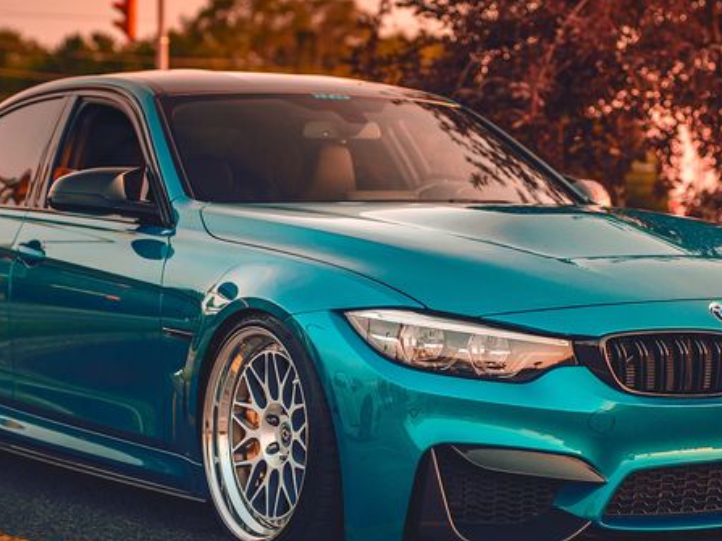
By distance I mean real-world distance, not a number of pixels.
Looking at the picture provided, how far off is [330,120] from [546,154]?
26.9ft

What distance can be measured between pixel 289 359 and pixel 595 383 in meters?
0.94

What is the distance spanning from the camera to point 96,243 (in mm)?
6137

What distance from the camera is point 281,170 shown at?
6.20 meters

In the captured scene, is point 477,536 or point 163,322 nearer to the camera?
point 477,536

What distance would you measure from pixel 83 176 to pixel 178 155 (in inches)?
13.9

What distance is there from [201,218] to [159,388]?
1.95 feet

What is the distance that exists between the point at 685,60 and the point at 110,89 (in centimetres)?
831

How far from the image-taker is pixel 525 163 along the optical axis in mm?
6959

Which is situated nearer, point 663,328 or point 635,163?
point 663,328

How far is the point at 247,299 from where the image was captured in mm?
5211

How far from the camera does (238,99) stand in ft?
21.4

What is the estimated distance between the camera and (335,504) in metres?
4.93

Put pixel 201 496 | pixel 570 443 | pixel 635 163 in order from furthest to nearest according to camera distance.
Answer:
pixel 635 163 → pixel 201 496 → pixel 570 443

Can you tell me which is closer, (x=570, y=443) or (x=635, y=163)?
(x=570, y=443)

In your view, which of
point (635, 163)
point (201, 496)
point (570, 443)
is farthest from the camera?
point (635, 163)

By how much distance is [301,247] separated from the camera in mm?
5259

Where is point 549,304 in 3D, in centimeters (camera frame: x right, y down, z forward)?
(55, 10, 482)

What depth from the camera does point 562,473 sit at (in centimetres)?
465

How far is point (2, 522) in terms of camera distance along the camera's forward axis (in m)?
6.00

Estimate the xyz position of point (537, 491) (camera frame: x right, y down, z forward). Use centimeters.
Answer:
(50, 63, 472)

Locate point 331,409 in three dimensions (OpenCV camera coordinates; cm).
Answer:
(-8, 40, 487)

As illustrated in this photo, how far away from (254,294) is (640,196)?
11.1m
